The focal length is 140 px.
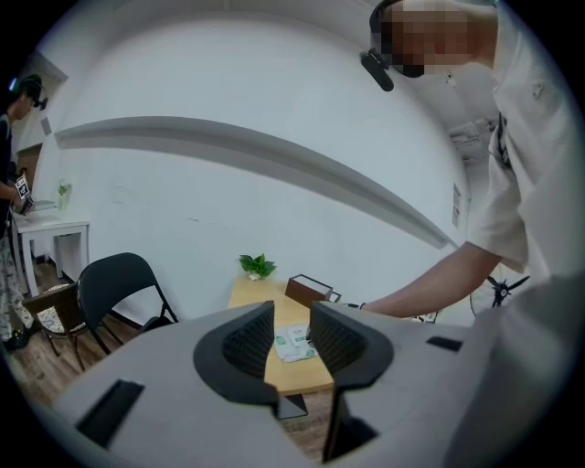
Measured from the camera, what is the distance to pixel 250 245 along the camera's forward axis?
78.3 cm

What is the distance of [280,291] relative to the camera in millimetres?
720

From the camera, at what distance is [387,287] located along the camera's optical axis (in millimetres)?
1126

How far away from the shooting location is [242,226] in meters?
0.759

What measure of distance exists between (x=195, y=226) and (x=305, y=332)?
76.4 cm

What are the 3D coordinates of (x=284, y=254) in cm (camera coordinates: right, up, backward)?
(-5.3, -12.7, -83.8)

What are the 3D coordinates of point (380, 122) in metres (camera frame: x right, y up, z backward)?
(0.654, 0.841, -0.759)

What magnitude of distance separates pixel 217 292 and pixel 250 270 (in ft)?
0.931

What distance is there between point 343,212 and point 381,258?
1.857 ft

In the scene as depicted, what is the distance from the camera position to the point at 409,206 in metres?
0.909

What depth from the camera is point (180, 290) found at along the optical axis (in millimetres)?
698

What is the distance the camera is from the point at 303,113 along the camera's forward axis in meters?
0.612

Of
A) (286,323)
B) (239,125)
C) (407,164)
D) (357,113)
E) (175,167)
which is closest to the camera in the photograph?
(286,323)

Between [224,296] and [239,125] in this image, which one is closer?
[239,125]

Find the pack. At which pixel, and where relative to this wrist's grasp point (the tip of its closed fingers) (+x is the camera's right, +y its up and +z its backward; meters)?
(294,346), offset (-0.004, -0.266, -0.215)

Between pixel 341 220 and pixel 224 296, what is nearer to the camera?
pixel 224 296

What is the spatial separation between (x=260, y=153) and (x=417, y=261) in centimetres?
185.2

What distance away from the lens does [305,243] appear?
0.864 m
